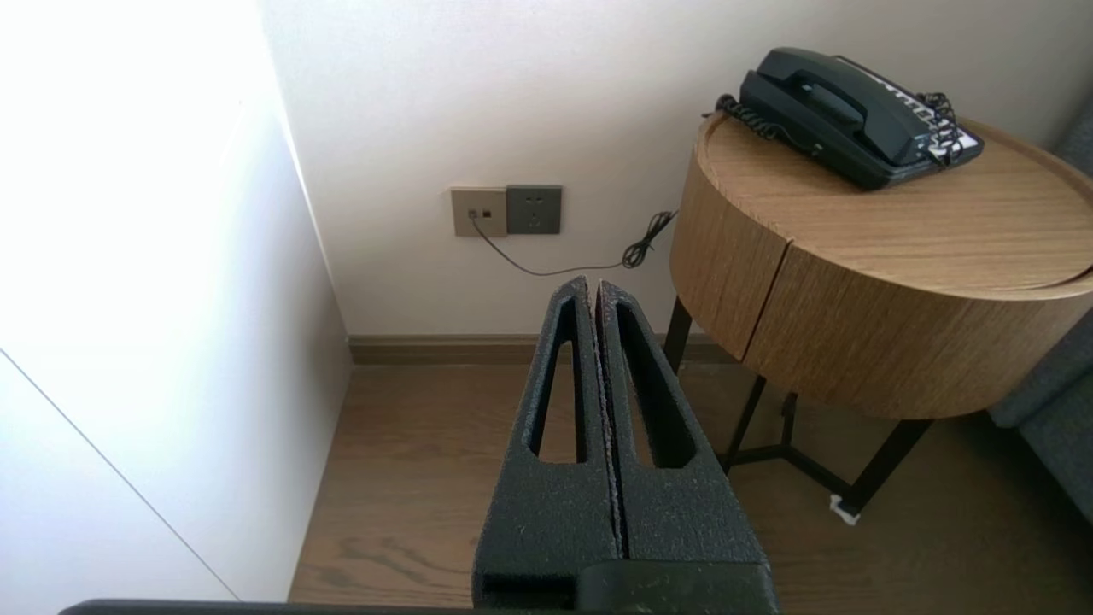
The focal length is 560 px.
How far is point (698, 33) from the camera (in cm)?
73.5
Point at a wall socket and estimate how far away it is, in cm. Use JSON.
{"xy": [472, 199], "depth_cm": 90.5}
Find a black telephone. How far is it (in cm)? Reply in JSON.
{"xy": [882, 133], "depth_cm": 53.3}
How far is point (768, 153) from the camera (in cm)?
60.1
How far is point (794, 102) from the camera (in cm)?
59.9
